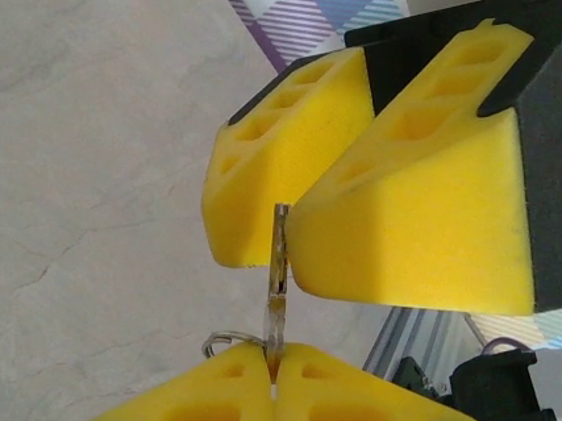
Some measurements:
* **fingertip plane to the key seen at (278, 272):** 0.8 cm
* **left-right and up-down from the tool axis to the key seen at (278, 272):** right 0.1 cm, up 1.7 cm
